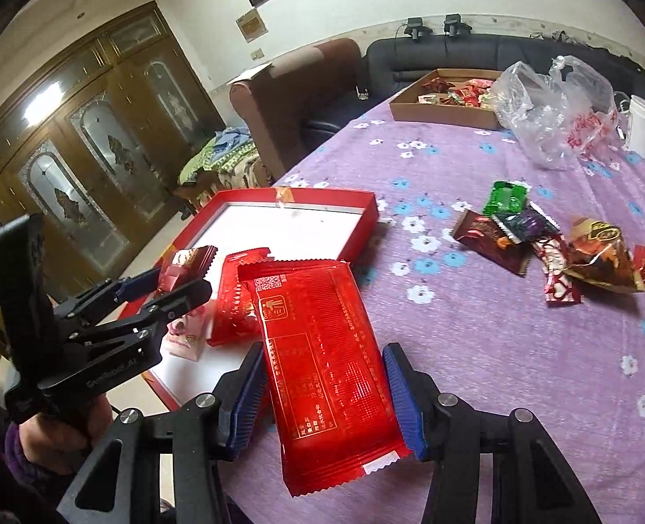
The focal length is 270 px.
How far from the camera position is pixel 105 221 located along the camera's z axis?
2170mm

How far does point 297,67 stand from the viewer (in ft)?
3.898

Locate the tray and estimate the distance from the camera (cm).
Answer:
(362, 225), 24.0 cm

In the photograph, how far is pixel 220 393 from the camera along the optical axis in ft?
0.249

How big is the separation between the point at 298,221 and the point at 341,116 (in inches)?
47.60

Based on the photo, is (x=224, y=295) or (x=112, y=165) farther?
(x=112, y=165)

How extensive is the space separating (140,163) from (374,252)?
3.090 metres

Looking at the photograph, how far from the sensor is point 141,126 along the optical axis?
220.1 centimetres

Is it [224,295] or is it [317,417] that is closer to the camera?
[317,417]

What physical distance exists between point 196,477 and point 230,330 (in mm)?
180

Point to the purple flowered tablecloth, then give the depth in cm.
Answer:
(516, 349), 14.7 cm

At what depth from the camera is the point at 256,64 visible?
2.062 m

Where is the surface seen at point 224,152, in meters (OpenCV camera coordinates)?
(-0.724, -0.827, 1.821)

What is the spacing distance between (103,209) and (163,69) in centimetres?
170.6

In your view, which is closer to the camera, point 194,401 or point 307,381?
point 194,401

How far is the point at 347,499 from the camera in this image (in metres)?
0.120

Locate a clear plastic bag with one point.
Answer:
(552, 106)

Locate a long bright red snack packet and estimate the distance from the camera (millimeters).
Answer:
(322,362), 105 millimeters

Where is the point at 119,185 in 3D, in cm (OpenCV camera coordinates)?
(-214.0, -84.7, 220.3)

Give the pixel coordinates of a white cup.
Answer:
(644, 128)

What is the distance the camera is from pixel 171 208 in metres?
2.761

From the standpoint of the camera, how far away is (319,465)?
8.0cm
